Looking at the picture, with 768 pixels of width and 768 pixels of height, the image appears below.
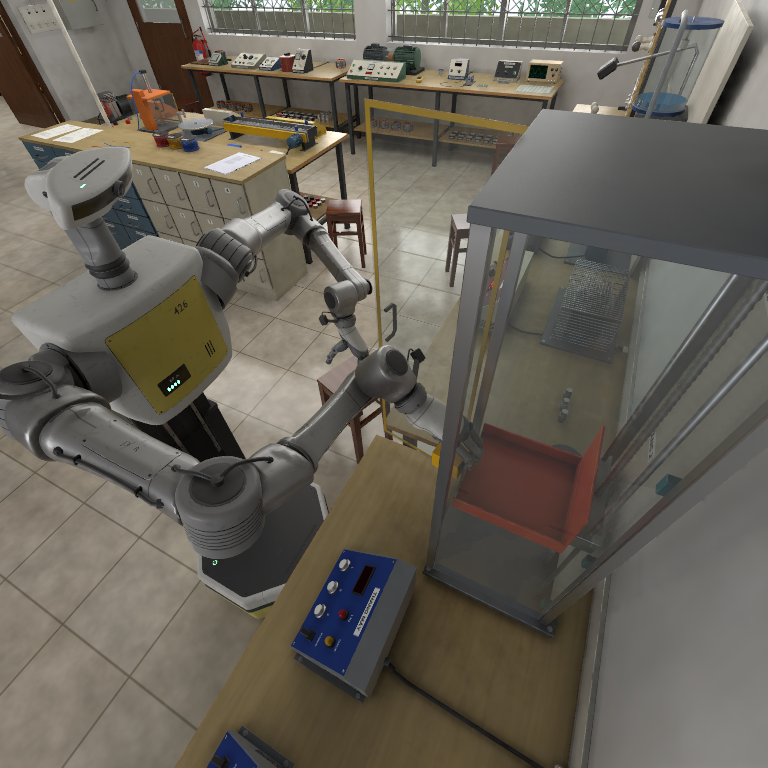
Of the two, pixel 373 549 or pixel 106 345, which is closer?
pixel 106 345

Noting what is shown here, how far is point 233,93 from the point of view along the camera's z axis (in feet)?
19.530

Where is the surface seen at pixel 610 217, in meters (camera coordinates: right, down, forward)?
(0.172, -0.127, 0.307)

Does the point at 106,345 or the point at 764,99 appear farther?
the point at 764,99

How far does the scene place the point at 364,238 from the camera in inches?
132.98

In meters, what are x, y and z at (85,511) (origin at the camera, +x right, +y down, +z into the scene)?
(-1.484, 0.634, 2.003)

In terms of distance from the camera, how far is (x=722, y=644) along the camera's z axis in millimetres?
490

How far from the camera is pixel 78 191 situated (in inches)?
21.97

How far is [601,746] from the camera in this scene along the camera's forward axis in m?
0.698

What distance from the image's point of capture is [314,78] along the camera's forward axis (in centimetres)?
459.6

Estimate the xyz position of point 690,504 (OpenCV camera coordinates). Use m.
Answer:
(0.345, 0.135, 0.453)

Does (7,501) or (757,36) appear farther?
(7,501)

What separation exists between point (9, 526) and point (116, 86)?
287.80 inches

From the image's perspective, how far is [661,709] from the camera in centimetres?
56.6

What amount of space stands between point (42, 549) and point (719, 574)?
2502mm

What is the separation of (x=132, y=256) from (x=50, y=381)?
0.319 m

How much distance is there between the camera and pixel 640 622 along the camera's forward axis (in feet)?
2.343

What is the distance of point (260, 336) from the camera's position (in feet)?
9.292

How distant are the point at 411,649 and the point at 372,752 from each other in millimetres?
193

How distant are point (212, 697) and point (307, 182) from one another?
4.610 meters

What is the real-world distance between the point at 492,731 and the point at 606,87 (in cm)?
531.0

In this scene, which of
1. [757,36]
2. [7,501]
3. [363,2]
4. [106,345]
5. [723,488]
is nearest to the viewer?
[723,488]

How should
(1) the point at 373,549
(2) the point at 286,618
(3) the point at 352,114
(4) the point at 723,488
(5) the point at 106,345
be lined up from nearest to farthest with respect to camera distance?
1. (4) the point at 723,488
2. (5) the point at 106,345
3. (2) the point at 286,618
4. (1) the point at 373,549
5. (3) the point at 352,114
